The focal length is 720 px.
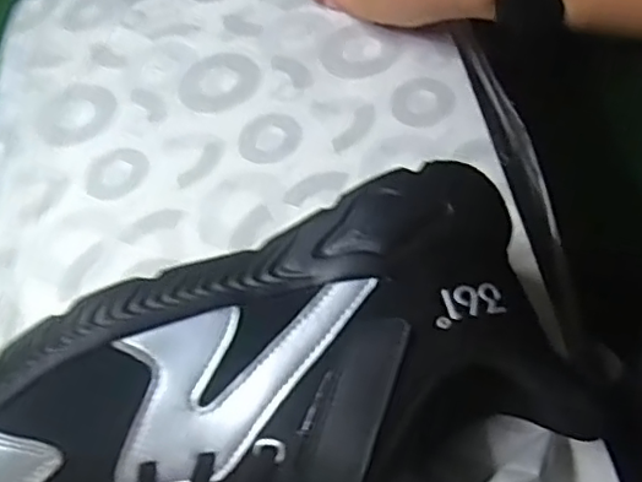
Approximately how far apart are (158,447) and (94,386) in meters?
0.03

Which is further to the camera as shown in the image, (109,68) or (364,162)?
(109,68)

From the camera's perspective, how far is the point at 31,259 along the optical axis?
392 millimetres

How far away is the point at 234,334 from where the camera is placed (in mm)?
257

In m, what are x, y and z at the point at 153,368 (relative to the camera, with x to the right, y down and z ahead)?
(-0.055, 0.042, 0.251)

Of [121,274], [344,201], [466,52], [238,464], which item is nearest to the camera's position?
[238,464]

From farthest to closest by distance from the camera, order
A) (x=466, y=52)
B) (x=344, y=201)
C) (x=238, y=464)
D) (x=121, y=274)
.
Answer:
(x=466, y=52) → (x=121, y=274) → (x=344, y=201) → (x=238, y=464)

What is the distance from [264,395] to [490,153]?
0.19 metres

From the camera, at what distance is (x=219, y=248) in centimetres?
37.8

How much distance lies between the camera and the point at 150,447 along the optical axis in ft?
0.82

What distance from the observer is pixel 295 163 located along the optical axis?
0.39 metres

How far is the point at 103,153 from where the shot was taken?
424mm

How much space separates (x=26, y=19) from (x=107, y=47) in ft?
0.27

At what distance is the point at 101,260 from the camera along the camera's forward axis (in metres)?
0.38

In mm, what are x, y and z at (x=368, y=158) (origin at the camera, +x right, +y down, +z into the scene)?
(26, -45, 385)

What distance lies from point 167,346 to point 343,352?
60 mm

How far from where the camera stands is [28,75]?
0.48 metres

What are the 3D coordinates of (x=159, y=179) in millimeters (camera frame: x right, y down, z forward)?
(-87, -34, 407)

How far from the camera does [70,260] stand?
38.6 cm

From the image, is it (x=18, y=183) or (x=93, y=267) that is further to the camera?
(x=18, y=183)

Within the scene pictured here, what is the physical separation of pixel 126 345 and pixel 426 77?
23.6 centimetres

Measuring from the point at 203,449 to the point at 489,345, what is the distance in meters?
0.10

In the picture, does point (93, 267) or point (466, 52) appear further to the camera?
point (466, 52)
